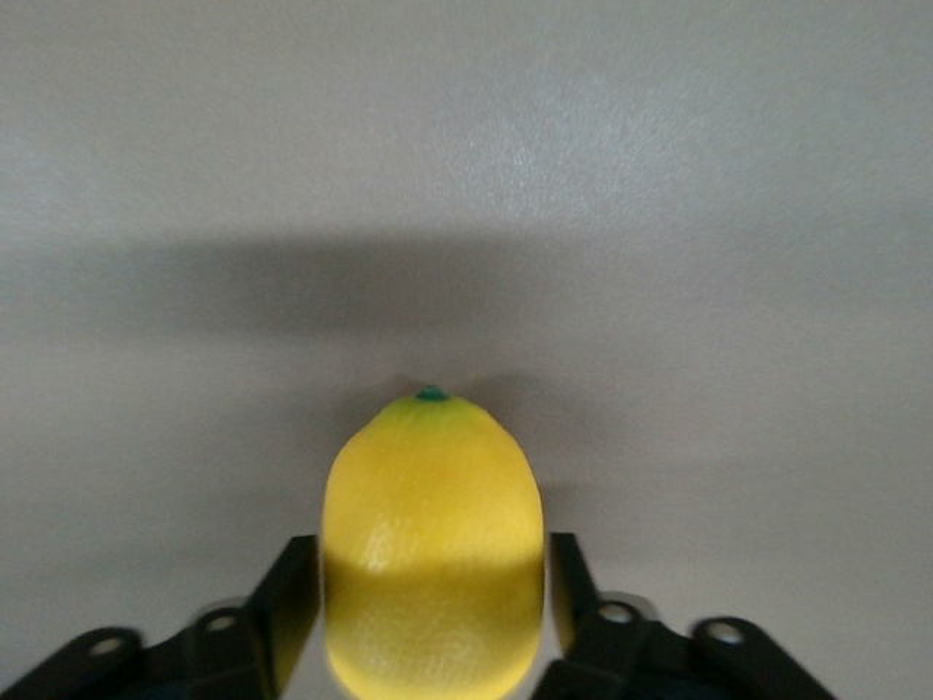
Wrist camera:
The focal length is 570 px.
(1) Up or down, in the image from the gripper's camera, to point the fingers at the lemon?
Solution: up
